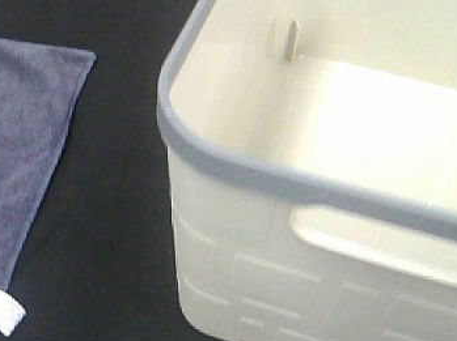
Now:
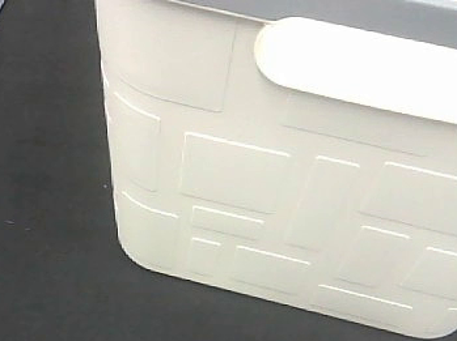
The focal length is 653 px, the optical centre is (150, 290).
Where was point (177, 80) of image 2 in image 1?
[229, 225]
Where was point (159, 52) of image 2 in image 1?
[215, 207]
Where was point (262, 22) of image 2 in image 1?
[295, 202]
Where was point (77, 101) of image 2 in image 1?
[151, 169]
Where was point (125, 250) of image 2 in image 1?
[184, 315]
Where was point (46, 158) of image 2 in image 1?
[122, 224]
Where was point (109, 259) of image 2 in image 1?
[171, 322]
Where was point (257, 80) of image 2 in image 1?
[293, 233]
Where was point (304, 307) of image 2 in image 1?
out of view
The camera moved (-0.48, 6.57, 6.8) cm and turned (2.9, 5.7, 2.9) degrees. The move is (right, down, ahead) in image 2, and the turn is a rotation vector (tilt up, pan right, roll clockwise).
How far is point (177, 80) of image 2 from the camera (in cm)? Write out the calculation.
Match in image 1: (229, 225)
Lens distortion: small
With the camera's turn undone = (229, 225) rotated by (-2.9, -5.7, -2.9) degrees = (161, 256)
Parallax in y = 256 - 80 = 176 px
Pixels from centre = 256 - 290 = -34 px
Depth = (focal length * move down - pixels from centre * move ahead) / parallax = (653 * 6.57 - (-34) * 6.8) / 176 = (4290.21 - (-231.2)) / 176 = 4521.41 / 176 = 25.7 cm
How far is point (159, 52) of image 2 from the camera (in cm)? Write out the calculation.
Match in image 1: (215, 207)
Lens distortion: small
With the camera's turn undone = (215, 207) rotated by (-2.9, -5.7, -2.9) degrees = (146, 239)
Parallax in y = 239 - 52 = 187 px
Pixels from centre = 239 - 290 = -51 px
Depth = (focal length * move down - pixels from centre * move ahead) / parallax = (653 * 6.57 - (-51) * 6.8) / 187 = (4290.21 - (-346.8)) / 187 = 4637.01 / 187 = 24.8 cm
